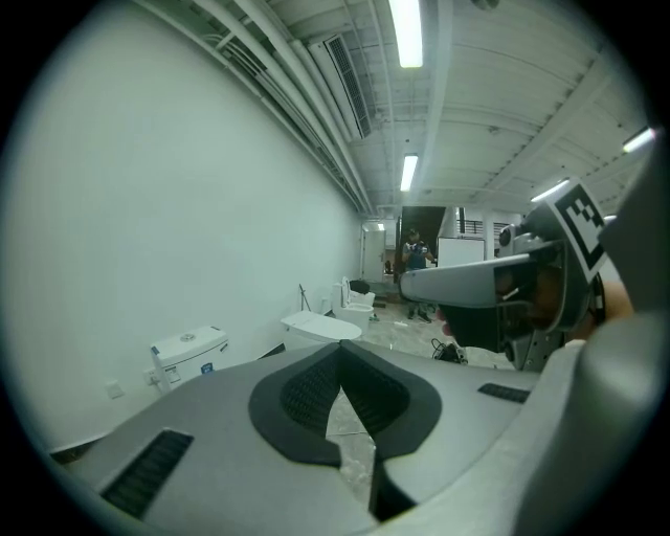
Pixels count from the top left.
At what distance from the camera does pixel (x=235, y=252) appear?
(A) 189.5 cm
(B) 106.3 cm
(B) 106.3 cm
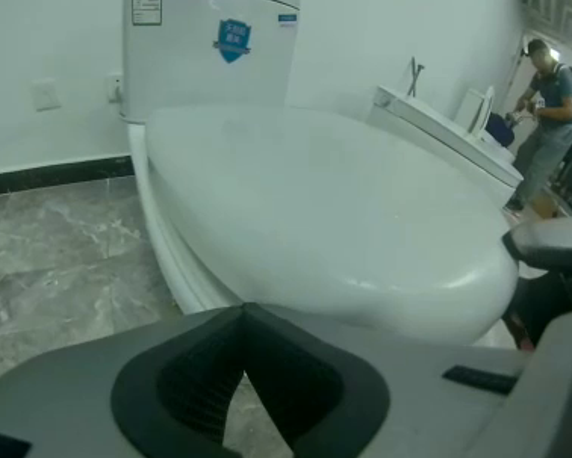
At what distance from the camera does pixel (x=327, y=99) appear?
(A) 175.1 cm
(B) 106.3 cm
(B) 106.3 cm
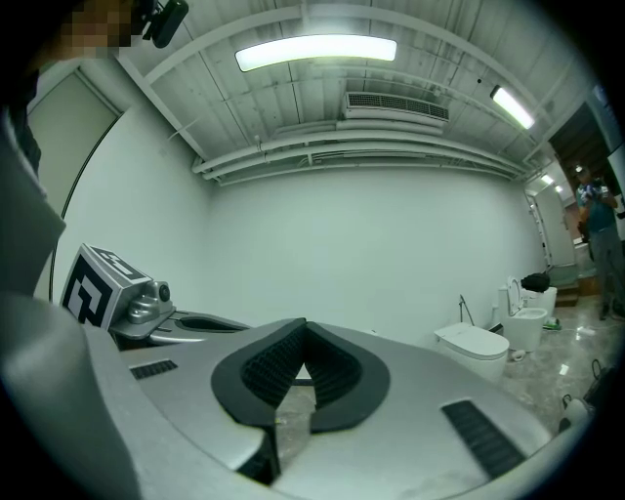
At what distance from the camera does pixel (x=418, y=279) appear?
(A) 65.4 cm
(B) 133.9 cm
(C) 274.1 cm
(B) 133.9 cm
